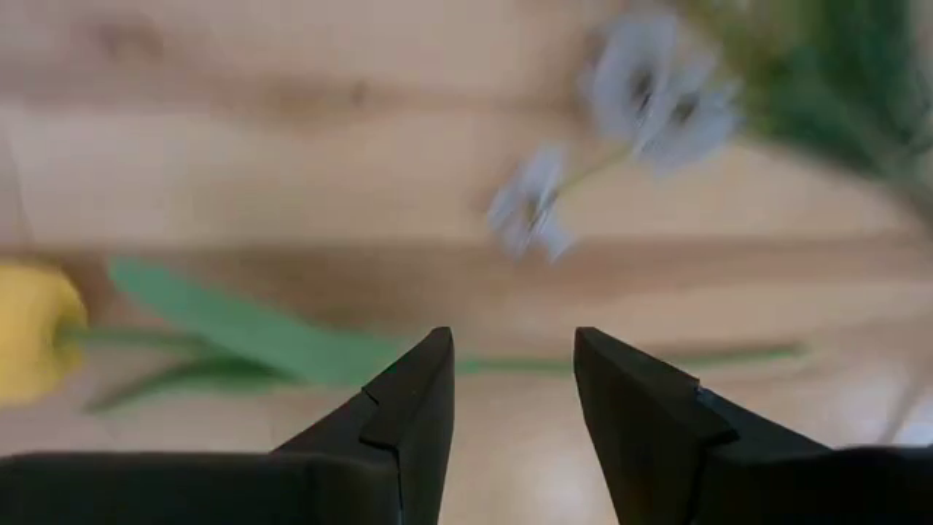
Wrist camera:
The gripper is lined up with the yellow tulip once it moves 13 centimeters to the left and 0 centimeters up.
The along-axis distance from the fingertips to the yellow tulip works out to 2 centimeters.
